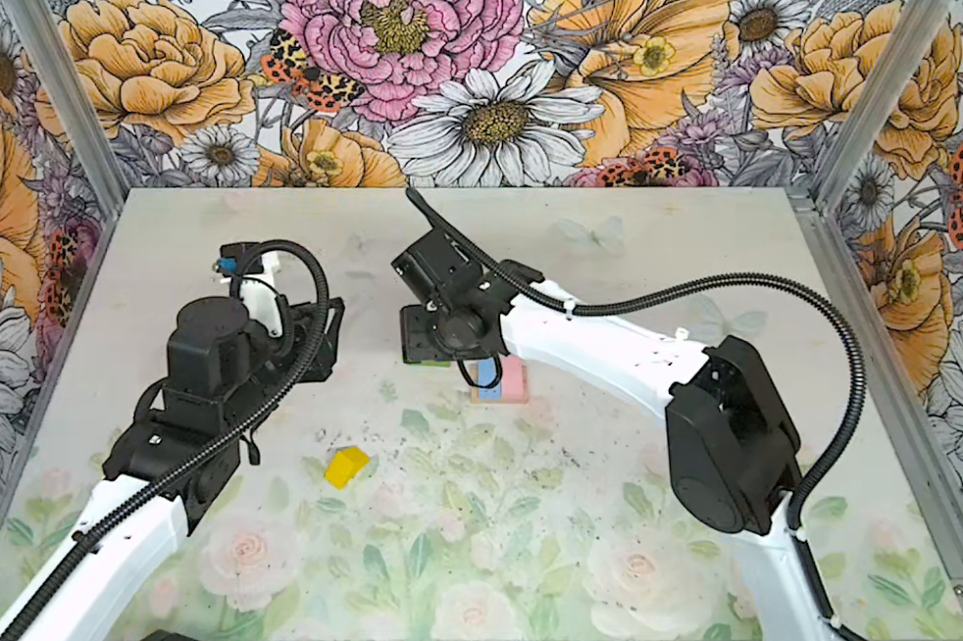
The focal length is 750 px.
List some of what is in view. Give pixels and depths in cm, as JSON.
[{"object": "yellow wood block", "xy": [350, 462], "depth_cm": 91.9}]
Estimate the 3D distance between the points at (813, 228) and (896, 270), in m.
0.150
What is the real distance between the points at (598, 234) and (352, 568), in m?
0.620
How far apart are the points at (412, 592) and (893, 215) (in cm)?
87.9
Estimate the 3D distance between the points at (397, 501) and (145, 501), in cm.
43.9
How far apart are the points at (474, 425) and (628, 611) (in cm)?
27.9
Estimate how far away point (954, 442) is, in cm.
98.9
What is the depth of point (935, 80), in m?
1.019
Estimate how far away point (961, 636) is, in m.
0.819
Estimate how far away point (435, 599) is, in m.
0.833
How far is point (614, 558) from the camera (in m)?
0.865
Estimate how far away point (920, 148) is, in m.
1.053
